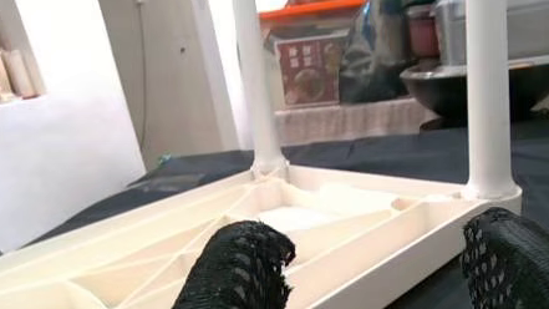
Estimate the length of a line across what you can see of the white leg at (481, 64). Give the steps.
Actual size ≈ 2.9 cm
Edge pixels: (467, 64), (507, 64)
Size in pixels = 507 − 467 = 40 px
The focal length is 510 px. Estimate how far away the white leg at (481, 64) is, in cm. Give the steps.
Distance = focal length × actual size / size in pixels = 510 × 2.9 / 40 = 37.0 cm
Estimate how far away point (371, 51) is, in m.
1.146
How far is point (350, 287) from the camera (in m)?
0.284
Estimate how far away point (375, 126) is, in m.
1.187
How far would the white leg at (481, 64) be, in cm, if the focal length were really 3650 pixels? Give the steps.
Distance = focal length × actual size / size in pixels = 3650 × 2.9 / 40 = 264.6 cm
